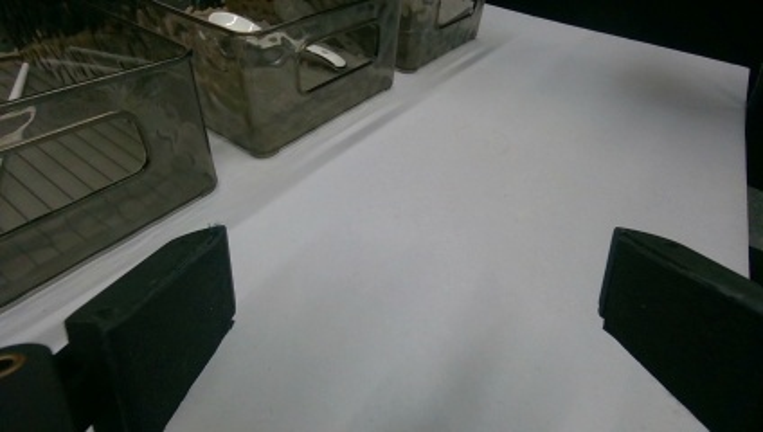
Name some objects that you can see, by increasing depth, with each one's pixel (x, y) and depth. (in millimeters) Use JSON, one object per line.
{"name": "transparent gray plastic bin", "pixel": [83, 116], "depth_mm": 151}
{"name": "transparent gray plastic bin", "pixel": [310, 62], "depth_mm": 347}
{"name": "transparent gray plastic bin", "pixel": [429, 29], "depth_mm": 349}
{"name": "white plastic spoon", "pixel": [233, 22], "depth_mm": 360}

